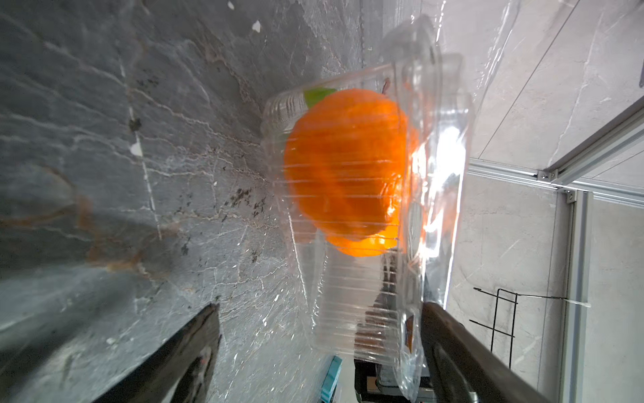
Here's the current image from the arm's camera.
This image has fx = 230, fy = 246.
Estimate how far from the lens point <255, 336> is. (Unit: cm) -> About 17.7 cm.
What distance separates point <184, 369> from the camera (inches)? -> About 2.8 in.
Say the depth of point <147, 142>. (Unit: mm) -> About 80 mm.
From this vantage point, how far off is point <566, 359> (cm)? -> About 49.5 cm.
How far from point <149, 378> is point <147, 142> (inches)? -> About 2.7 in.
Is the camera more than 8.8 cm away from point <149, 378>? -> No.
